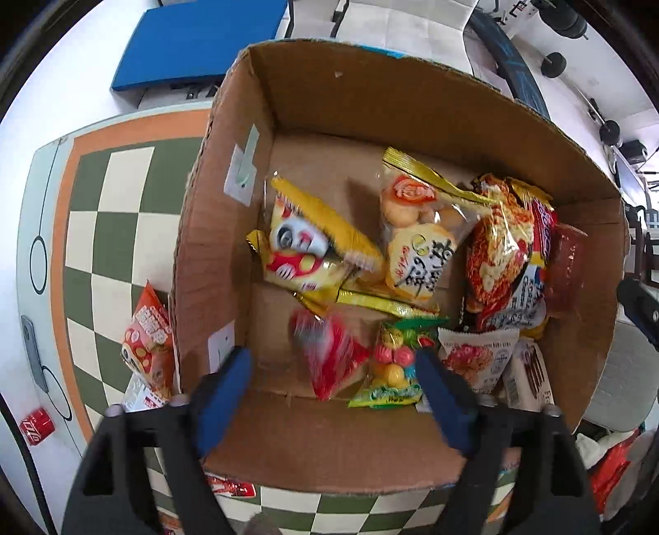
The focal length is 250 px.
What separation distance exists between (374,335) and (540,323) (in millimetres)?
163

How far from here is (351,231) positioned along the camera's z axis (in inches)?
6.10

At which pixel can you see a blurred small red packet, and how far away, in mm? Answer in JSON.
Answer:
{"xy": [329, 354], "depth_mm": 181}

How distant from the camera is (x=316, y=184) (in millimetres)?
188

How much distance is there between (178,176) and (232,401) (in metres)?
0.204

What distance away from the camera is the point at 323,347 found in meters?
0.182

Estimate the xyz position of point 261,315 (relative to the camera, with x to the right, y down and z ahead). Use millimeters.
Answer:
(-57, 28, 197)

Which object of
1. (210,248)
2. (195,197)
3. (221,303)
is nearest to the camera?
(195,197)

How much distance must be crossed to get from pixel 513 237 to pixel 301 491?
0.759 ft

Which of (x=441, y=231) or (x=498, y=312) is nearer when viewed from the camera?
(x=441, y=231)

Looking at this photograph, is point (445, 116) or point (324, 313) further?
point (324, 313)

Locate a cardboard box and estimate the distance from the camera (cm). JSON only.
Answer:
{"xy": [370, 107], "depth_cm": 13.3}

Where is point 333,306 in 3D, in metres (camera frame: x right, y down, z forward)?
(0.001, 0.021, 0.199)

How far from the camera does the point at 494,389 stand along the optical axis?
186mm

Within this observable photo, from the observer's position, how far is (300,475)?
0.118 metres

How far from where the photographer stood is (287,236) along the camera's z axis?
14.3 cm

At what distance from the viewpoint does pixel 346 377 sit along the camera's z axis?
18.7 cm

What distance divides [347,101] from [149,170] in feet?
0.655

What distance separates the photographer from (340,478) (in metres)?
0.119

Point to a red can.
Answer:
[37,426]

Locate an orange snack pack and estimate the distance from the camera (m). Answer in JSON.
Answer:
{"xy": [148, 346], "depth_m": 0.163}
